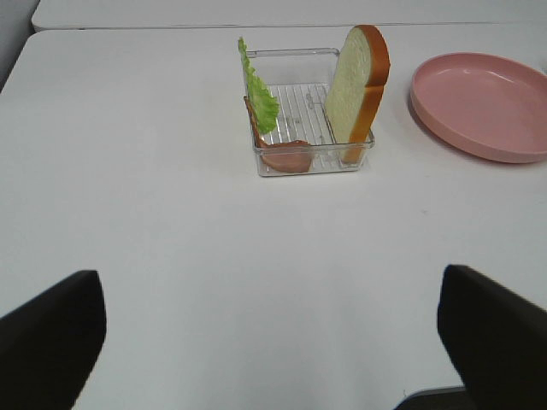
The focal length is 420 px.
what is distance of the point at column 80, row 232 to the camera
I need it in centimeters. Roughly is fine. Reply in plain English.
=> 42 centimetres or so.
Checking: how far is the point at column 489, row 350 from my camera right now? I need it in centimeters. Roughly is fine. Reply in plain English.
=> About 10 centimetres.
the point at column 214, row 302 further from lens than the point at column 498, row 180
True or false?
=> false
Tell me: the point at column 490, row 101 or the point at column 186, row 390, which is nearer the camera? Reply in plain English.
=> The point at column 186, row 390 is in front.
